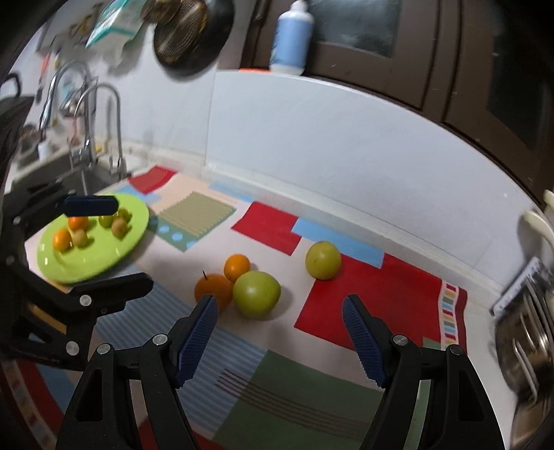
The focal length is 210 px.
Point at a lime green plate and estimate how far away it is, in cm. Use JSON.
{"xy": [108, 247], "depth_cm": 23.1}
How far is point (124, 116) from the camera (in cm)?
44.6
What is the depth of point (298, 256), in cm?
31.2
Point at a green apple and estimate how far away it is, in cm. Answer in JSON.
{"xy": [256, 293], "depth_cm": 19.6}
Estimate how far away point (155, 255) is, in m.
0.252
